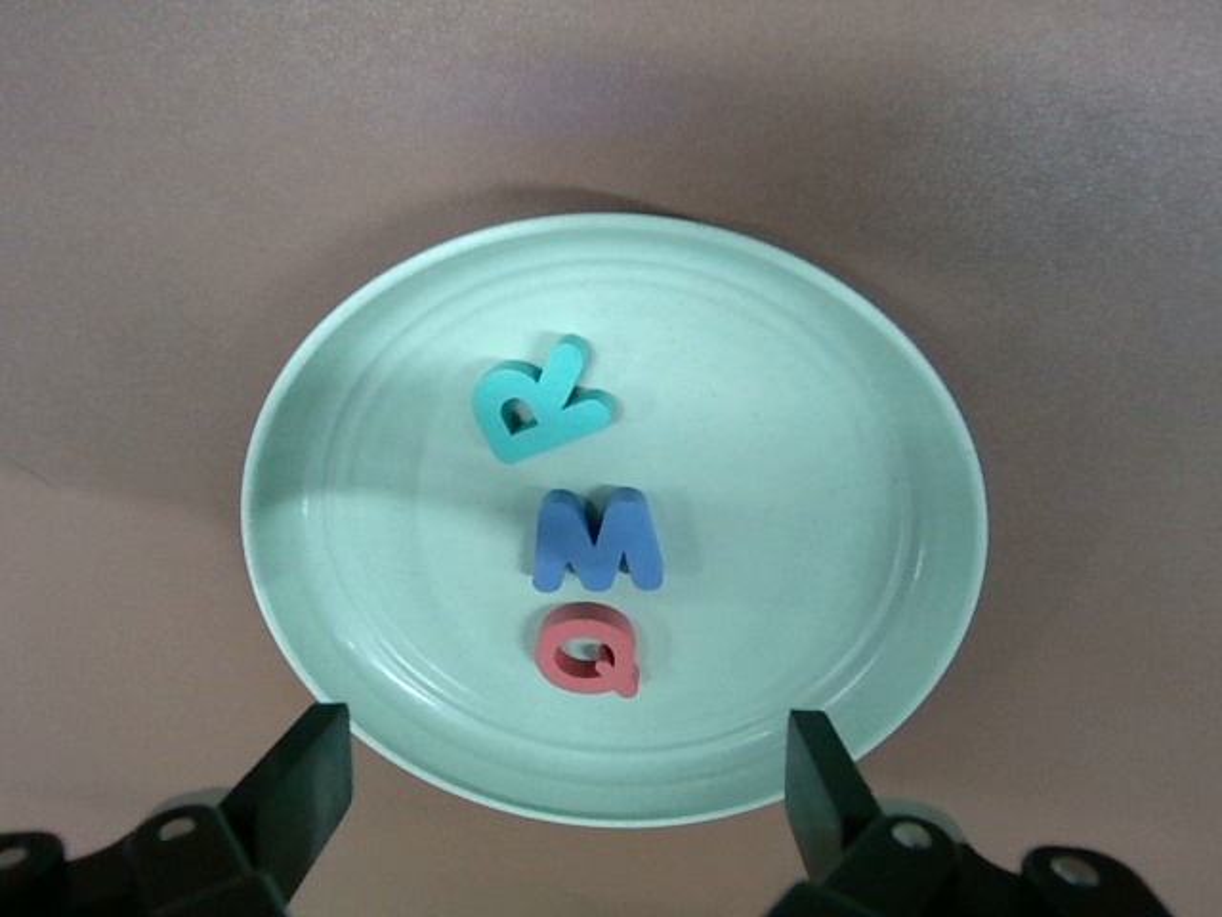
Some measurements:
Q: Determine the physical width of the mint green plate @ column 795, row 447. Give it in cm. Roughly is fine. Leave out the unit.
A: 19
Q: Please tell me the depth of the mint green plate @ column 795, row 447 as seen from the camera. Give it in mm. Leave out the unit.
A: 205
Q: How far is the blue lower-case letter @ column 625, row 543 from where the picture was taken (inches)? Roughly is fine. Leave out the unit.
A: 8
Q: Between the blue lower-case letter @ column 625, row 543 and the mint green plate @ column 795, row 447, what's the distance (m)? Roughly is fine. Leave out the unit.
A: 0.05
